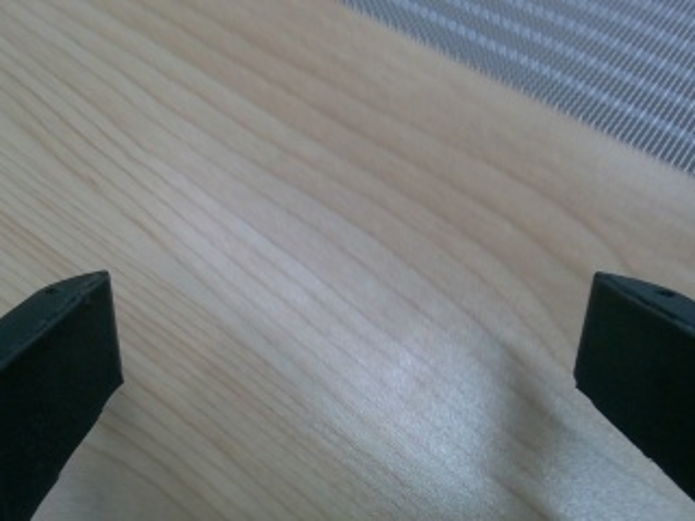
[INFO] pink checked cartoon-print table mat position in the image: Not found.
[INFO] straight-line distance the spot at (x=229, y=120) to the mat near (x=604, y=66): 0.123 meters.
